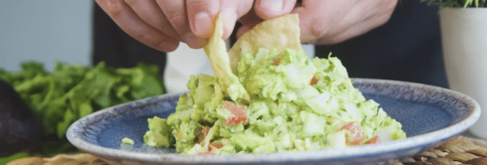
[INFO] the guacamole seen at column 272, row 108 actual length (cm): 15.3
[INFO] real distance the tortilla chip seen at column 223, row 64 to the guacamole seen at column 272, row 108 (cm): 4.1
